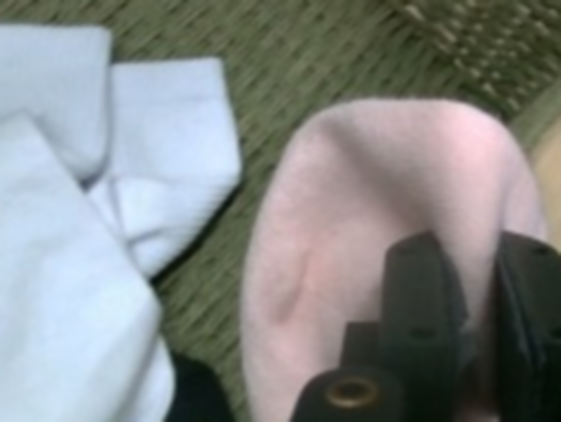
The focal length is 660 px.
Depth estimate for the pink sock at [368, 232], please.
128 mm

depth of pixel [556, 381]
72 mm

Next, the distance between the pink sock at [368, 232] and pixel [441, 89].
239 mm

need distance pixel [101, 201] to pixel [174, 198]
28 mm

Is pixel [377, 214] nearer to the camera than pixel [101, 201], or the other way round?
pixel [377, 214]

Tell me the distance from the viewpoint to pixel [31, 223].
272 mm

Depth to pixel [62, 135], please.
293 mm

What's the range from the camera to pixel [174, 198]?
289 mm

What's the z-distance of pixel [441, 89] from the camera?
347 mm

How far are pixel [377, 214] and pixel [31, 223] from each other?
184 mm

